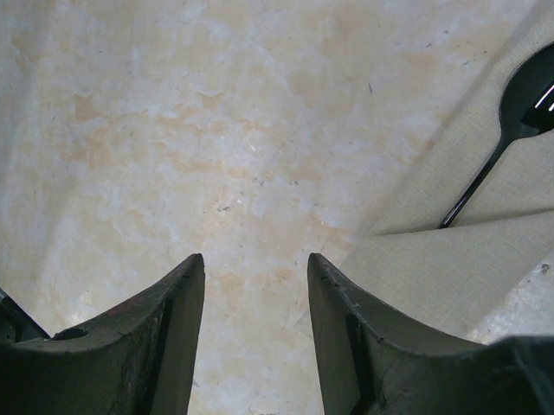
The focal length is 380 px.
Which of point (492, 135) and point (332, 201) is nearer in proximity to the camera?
point (492, 135)

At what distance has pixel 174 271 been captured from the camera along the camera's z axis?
0.119 metres

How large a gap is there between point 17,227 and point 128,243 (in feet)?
0.552

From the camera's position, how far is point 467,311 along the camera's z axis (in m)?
0.235

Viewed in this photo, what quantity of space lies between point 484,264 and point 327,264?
0.465 feet

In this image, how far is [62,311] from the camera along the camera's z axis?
38.9cm

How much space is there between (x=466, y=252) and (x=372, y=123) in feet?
0.340

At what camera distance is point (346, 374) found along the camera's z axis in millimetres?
82

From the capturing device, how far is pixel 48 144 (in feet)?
1.278

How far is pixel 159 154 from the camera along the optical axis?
33.3 centimetres

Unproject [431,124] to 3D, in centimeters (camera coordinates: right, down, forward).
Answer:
(10.1, -5.5, 24.8)

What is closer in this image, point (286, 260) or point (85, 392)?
point (85, 392)

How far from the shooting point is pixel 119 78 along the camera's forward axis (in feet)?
1.143

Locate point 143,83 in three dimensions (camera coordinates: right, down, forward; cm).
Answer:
(-12.2, -11.3, 33.8)

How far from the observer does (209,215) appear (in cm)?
31.5

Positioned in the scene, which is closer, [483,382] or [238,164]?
[483,382]

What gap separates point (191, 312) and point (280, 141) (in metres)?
0.193
